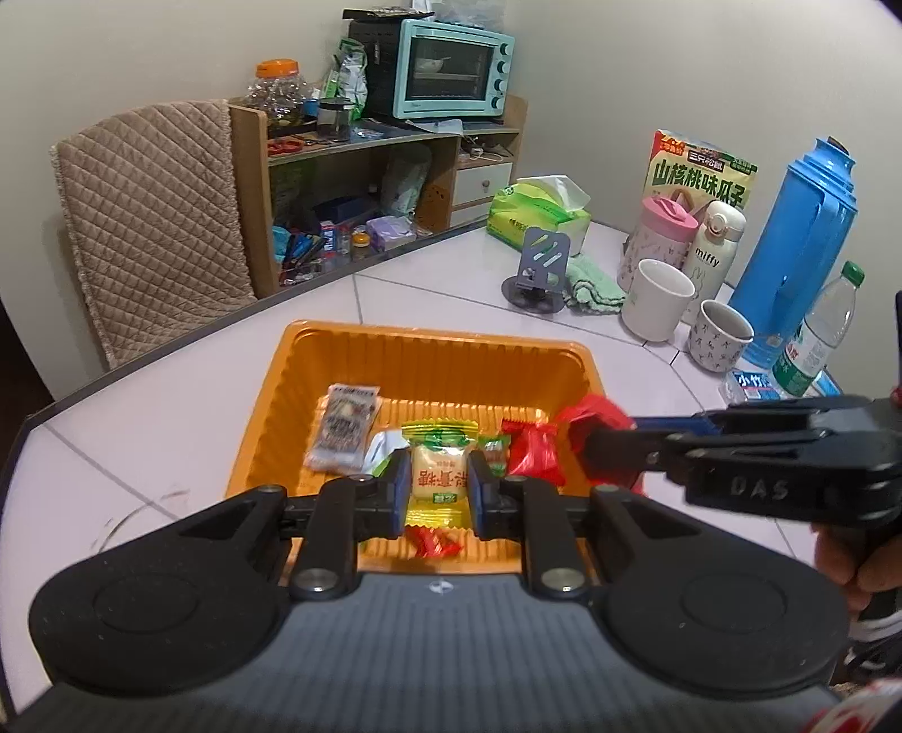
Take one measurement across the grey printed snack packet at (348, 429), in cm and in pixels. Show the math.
Actual span ≈ 4.3 cm
Edges: (318, 422), (368, 435)
Span in the image = √((368 − 318)² + (435 − 422)²) = 52 px
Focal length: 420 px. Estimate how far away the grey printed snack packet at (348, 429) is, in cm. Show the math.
Depth = focal length × actual span / span in the image = 420 × 4.3 / 52 = 34.7 cm
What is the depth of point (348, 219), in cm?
119.2
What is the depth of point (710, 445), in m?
0.13
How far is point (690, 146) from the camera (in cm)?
51.8
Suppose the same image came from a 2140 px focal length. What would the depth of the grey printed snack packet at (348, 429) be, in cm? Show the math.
Depth = focal length × actual span / span in the image = 2140 × 4.3 / 52 = 177.0 cm
